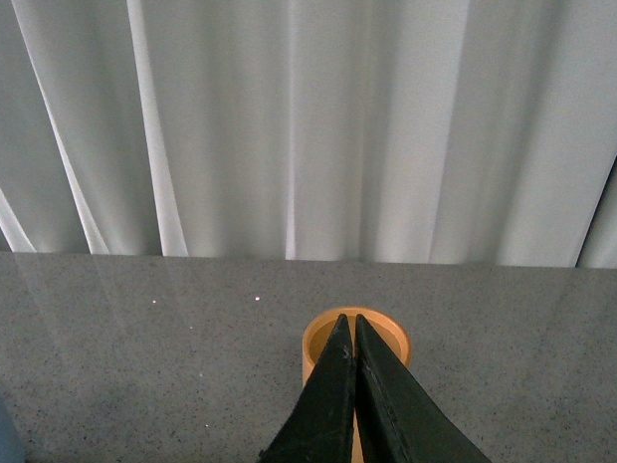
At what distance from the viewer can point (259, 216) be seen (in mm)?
639

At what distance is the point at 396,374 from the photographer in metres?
0.076

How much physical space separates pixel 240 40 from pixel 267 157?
6.31 inches

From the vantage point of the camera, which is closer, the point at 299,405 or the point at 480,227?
the point at 299,405

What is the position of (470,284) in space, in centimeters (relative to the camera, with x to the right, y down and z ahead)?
(23.5, 7.7, 57.4)

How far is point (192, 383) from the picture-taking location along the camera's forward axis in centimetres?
42.6

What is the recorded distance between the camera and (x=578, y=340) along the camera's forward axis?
47.9 cm

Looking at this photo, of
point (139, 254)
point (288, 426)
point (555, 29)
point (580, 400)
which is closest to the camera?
point (288, 426)

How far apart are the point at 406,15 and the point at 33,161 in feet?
1.853

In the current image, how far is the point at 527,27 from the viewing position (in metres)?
0.467

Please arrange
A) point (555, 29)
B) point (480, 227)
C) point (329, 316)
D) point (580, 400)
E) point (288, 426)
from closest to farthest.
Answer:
point (288, 426), point (329, 316), point (580, 400), point (555, 29), point (480, 227)

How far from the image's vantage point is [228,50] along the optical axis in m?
0.504

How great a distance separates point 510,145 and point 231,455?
0.511 m

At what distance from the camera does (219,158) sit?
571 mm

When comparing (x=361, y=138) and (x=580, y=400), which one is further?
(x=361, y=138)

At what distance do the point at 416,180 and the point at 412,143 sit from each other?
53 millimetres

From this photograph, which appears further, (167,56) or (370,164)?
(370,164)

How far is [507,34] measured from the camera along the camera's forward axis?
0.465m

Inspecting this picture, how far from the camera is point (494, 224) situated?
0.611 meters

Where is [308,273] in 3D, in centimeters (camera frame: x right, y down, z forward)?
(-0.1, 6.4, 60.2)

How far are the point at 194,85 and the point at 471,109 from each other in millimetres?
352

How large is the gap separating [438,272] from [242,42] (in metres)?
0.424

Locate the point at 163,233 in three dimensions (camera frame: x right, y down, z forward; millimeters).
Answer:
(-228, 3, 622)
